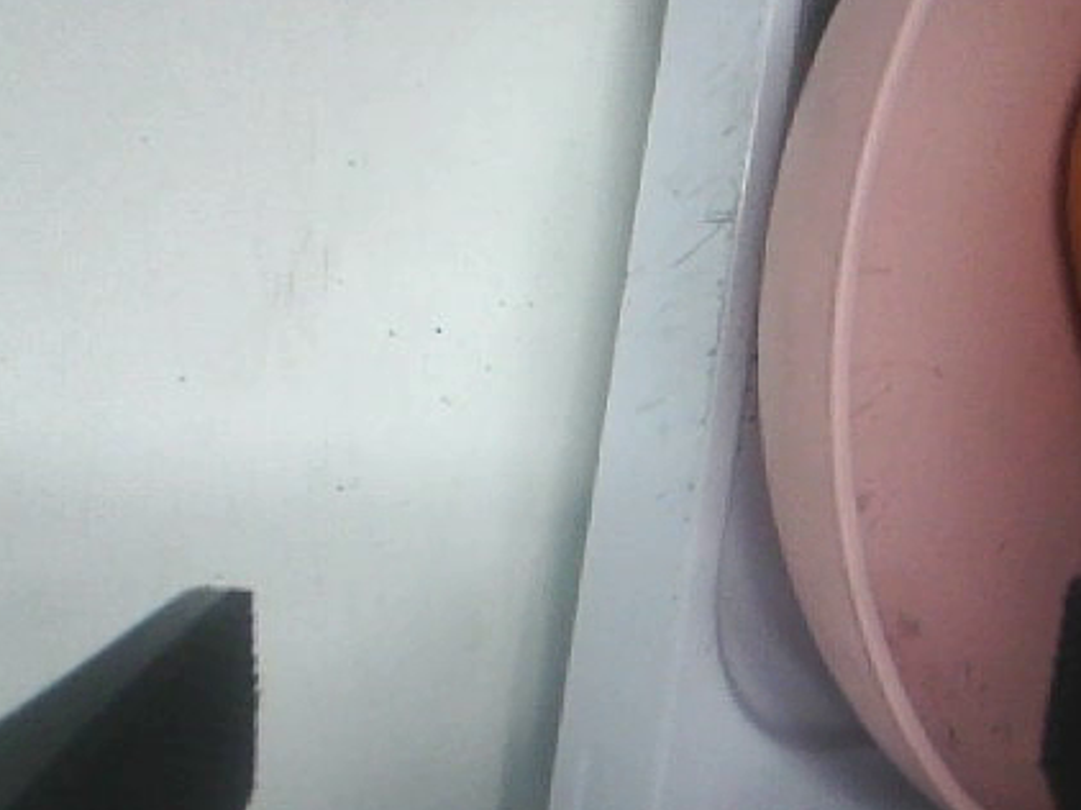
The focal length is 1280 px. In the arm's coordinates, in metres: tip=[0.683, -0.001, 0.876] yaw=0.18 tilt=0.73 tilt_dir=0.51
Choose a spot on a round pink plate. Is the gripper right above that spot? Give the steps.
Round pink plate: pixel (959, 470)
Going straight down, the gripper lands at: (187, 464)
Error right in the image ≈ 0.122 m
Error up in the image ≈ -0.009 m
Image right, in the arm's axes = (cos(yaw), sin(yaw)) = (cos(0.18), sin(0.18)) = (0.984, 0.179)
Image up, in the arm's axes = (-sin(yaw), cos(yaw)) = (-0.179, 0.984)
Move = error right × image right + error up × image up = 0.122 × (0.984, 0.179) + (-0.009) × (-0.179, 0.984) = (0.122, 0.013) m
Goal = tip + move = (0.683, -0.001) + (0.122, 0.013) = (0.805, 0.012) m
Length of the move = √(0.122² + 0.013²) = 0.123 m
Lined up (within 0.02 m)? 0.123 ≥ 0.02, so no
